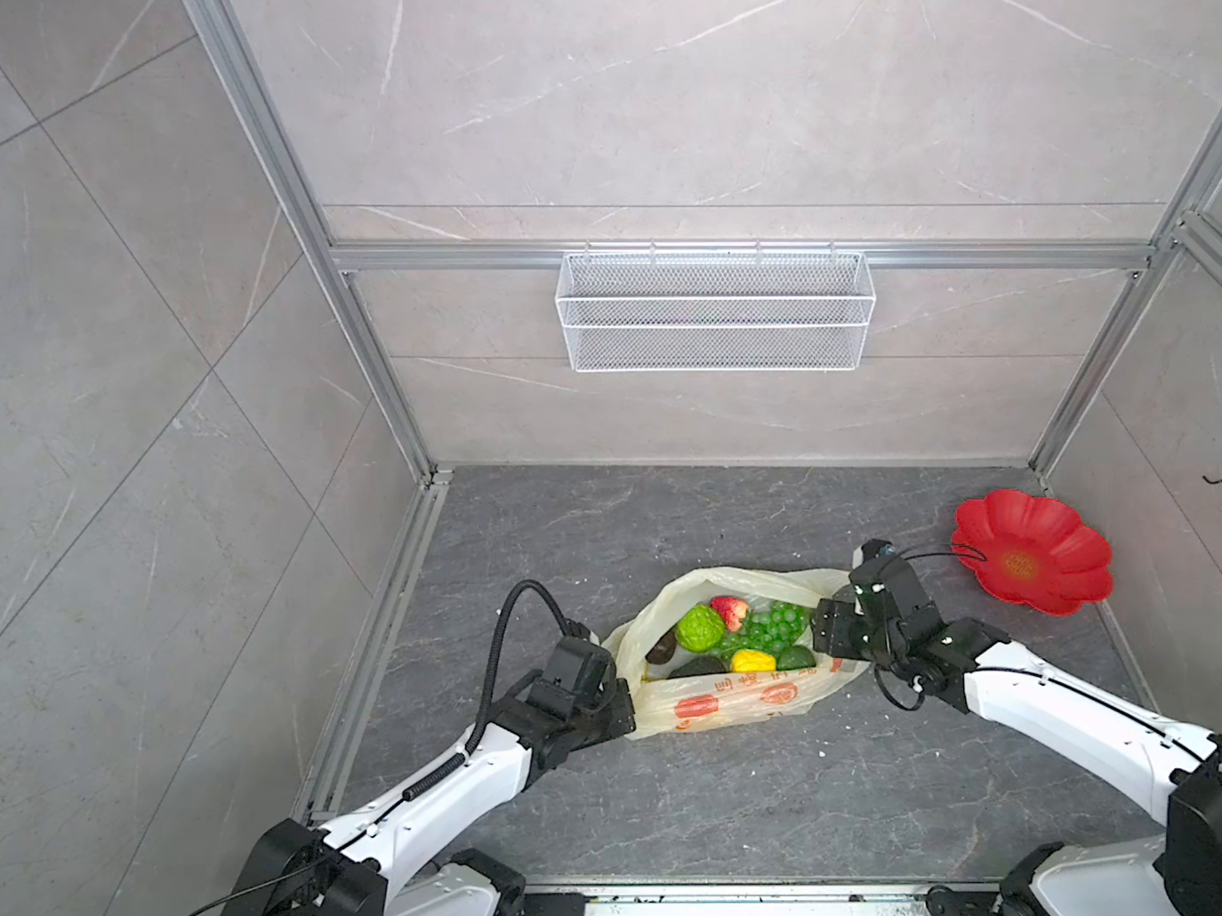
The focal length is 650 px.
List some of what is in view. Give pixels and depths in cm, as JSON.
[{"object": "white wire mesh basket", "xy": [637, 320], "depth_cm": 90.1}]
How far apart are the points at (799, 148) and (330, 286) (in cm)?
69.2
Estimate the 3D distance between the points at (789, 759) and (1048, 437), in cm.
79.2
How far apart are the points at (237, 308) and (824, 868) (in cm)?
99.5
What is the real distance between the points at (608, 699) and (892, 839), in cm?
39.9
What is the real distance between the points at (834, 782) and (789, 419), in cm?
62.8
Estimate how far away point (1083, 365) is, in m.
1.10
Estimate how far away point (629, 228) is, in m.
0.92
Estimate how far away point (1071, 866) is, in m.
0.61
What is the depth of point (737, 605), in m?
0.98
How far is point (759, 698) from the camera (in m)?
0.86
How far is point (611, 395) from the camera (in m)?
1.16
